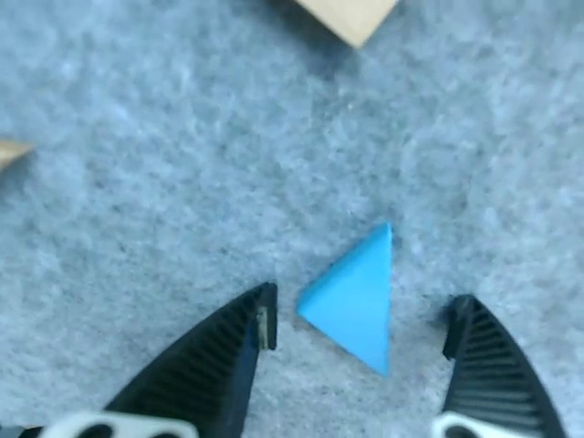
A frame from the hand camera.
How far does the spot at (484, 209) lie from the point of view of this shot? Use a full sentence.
Looking through the camera, the spot at (484, 209) is about 10.2 cm away.
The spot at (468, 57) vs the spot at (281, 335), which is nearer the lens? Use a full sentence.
Of the spot at (468, 57) and the spot at (281, 335), nearest the camera position is the spot at (468, 57).
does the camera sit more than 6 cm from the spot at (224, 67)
yes
